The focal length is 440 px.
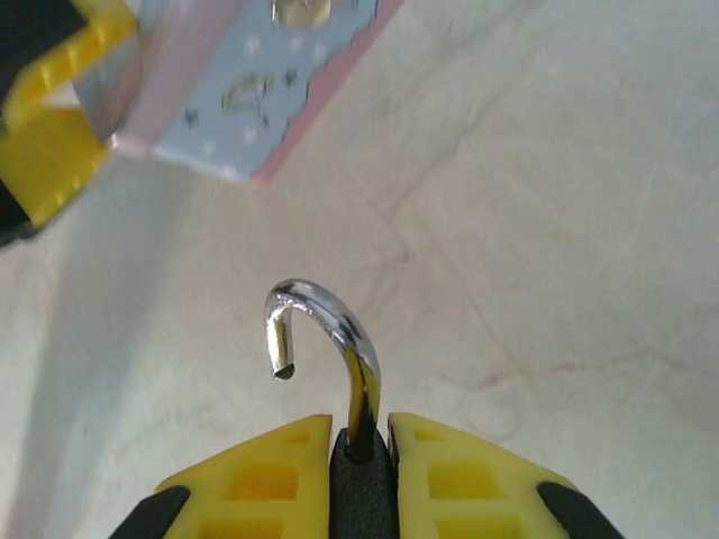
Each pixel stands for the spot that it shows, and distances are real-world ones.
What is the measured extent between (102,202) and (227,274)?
155 millimetres

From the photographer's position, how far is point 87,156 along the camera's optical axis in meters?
0.168

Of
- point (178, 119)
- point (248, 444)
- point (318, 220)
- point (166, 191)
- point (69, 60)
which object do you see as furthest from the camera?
point (166, 191)

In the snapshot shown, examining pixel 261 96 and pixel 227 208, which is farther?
pixel 227 208

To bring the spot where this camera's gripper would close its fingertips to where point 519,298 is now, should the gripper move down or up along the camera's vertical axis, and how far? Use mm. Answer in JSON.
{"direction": "up", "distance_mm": 26}

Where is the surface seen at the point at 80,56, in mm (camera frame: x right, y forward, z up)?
(-90, 143, 70)

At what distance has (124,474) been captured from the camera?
26.6 cm

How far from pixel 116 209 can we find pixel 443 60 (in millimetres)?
245

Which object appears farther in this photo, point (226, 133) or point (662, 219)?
point (226, 133)

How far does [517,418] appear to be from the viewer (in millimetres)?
140

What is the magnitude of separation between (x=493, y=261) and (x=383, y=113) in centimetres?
7.8

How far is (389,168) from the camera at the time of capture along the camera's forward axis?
17.7 centimetres

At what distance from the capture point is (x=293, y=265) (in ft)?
0.662

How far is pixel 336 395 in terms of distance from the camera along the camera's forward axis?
0.593 ft

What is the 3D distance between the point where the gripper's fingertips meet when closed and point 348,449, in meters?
0.013

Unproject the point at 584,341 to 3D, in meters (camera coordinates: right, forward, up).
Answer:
(0.069, 0.131, -0.021)

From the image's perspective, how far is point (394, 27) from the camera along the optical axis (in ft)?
0.599

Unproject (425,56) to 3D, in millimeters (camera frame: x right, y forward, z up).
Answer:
(28, 173, 84)

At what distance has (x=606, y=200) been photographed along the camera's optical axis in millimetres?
131

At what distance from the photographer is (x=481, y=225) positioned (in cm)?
15.3

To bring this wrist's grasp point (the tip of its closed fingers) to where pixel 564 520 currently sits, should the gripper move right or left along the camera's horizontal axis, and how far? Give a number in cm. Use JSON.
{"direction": "right", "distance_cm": 2.5}

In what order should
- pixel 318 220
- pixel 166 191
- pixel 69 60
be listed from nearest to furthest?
pixel 69 60, pixel 318 220, pixel 166 191

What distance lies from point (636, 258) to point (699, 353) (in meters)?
0.029

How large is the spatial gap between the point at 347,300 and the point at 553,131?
0.319ft

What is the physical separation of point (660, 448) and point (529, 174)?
0.088 m

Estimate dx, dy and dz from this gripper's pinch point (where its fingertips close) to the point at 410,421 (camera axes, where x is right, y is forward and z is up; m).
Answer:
(0.009, -0.009, 0.006)
